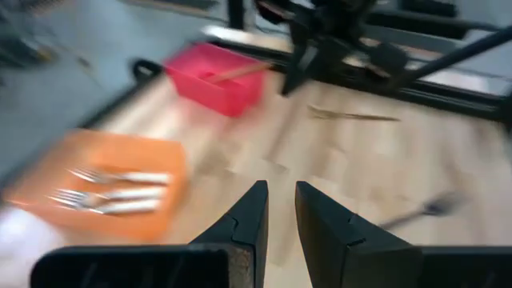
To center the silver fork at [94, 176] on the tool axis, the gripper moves 26.2 cm to the left and 12.2 cm down.
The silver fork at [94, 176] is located 38.7 cm from the end effector's fingertips.
